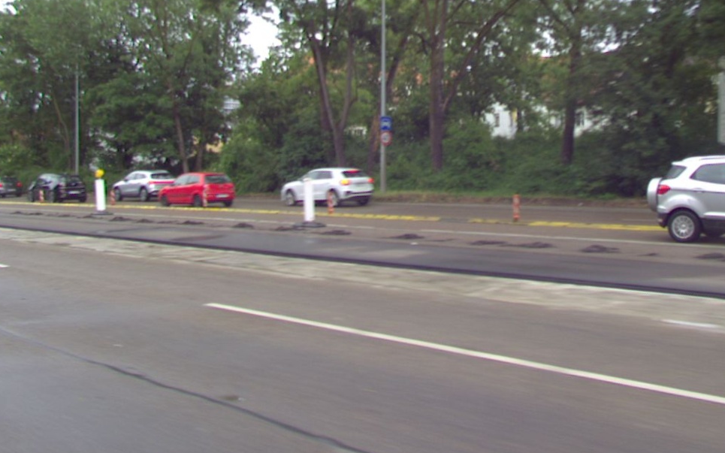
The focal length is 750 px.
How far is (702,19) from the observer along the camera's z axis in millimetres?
22032

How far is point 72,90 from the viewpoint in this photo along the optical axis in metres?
53.5

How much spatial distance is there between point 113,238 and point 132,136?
2847 cm

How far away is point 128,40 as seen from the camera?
47604 millimetres

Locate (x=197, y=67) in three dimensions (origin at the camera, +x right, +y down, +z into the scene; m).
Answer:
(-10.35, -9.84, 47.79)

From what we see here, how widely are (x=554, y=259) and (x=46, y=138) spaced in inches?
2025

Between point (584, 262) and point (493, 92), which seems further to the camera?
point (493, 92)

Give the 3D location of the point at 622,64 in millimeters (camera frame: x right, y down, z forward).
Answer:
(8271, -4966, 23032)

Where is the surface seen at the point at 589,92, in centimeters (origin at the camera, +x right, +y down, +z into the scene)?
(751, -427, 2407)

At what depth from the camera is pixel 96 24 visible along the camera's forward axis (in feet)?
146

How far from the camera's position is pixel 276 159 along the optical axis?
1689 inches

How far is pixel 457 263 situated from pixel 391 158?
24197 millimetres

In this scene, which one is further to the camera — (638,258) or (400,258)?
(400,258)

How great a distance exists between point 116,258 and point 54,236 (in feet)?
22.9

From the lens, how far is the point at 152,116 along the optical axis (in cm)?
4474

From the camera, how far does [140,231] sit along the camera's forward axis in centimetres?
1942

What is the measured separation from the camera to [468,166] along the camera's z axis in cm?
3141

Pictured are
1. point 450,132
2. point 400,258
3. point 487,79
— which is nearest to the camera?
point 400,258

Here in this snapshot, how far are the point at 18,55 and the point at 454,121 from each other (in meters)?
38.4

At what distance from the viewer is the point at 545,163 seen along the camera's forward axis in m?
29.1

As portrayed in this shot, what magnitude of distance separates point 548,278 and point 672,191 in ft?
17.4

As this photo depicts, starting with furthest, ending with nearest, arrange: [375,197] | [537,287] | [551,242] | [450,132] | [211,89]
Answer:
[211,89] > [450,132] > [375,197] > [551,242] > [537,287]
